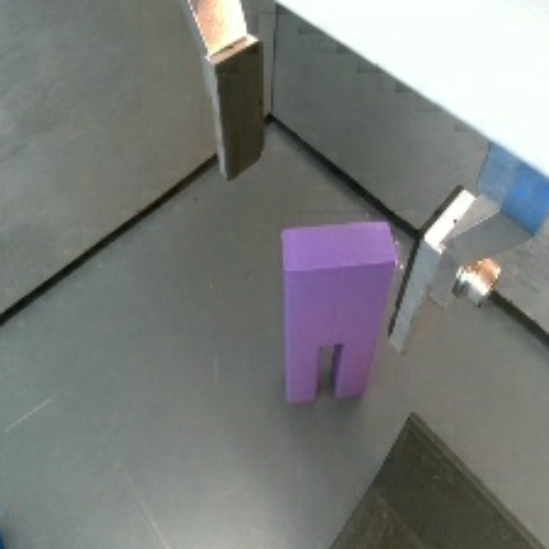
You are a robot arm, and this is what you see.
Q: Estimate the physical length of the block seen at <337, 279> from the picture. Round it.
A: around 10 centimetres
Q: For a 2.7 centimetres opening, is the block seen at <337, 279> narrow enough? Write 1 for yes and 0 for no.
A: 0
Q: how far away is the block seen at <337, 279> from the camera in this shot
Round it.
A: around 18 centimetres
